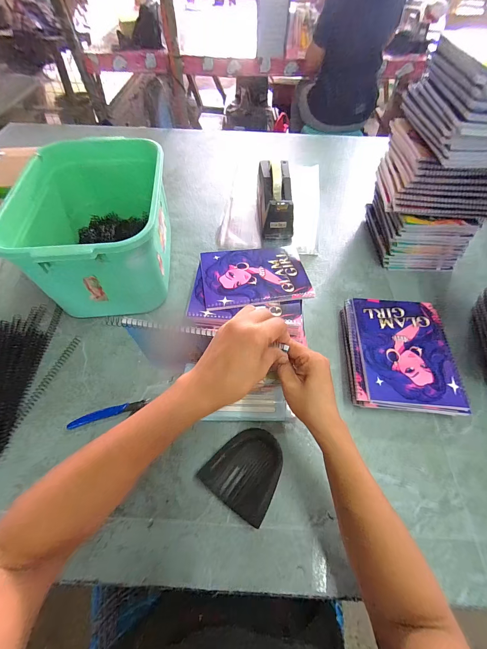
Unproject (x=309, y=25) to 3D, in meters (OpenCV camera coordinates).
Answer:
(0.414, -1.868, 1.709)

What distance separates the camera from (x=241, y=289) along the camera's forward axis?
505 millimetres

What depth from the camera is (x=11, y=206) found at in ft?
1.475

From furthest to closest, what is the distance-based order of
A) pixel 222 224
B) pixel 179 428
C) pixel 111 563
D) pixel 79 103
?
pixel 79 103 → pixel 222 224 → pixel 111 563 → pixel 179 428

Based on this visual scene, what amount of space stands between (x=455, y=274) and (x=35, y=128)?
4.366 ft

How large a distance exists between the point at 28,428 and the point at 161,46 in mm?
2153

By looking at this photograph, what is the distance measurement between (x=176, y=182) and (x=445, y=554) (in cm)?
96.4

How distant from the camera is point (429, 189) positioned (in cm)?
49.8

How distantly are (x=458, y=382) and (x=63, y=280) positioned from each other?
65.3 centimetres

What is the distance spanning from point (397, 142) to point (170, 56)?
1.771 metres

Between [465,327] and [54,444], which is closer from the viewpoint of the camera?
[54,444]

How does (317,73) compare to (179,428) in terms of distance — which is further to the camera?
(317,73)

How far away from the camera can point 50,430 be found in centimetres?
43.0

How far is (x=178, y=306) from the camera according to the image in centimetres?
55.5

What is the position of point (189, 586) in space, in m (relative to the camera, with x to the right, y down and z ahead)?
(-0.066, 0.319, 0.333)

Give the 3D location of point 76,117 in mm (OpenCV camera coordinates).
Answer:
(-1270, -1575, 2083)

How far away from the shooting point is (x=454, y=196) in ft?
1.673

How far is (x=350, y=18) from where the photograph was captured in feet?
4.375

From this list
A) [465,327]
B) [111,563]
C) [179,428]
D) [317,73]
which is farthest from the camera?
[317,73]

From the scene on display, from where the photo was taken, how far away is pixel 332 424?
287 millimetres

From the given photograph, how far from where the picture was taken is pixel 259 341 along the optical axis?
24.5cm

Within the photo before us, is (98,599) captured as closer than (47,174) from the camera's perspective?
Yes

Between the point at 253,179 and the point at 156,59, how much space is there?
4.939 ft
